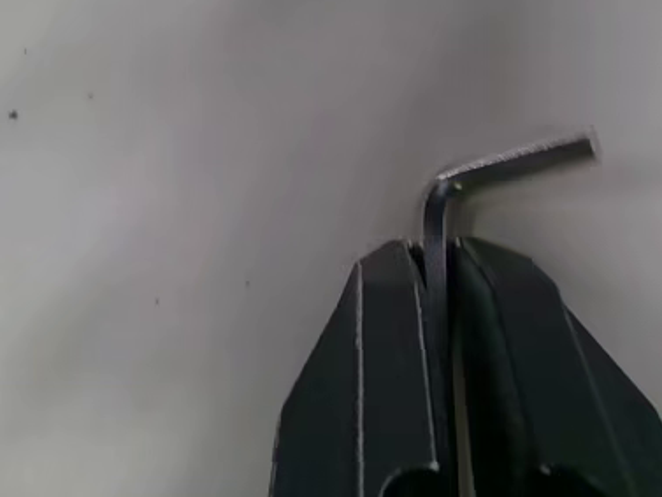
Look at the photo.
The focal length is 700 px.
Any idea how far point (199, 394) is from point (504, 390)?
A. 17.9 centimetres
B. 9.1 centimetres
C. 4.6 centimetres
C. 4.6 centimetres

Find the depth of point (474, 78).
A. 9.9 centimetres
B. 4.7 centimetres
A. 9.9 centimetres

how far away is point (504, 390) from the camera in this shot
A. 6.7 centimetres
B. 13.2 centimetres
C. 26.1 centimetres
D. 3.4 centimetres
A. 6.7 centimetres

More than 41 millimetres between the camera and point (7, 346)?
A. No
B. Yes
B. Yes

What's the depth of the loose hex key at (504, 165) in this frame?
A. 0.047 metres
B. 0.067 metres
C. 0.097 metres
C. 0.097 metres

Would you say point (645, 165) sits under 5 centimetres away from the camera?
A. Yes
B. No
B. No

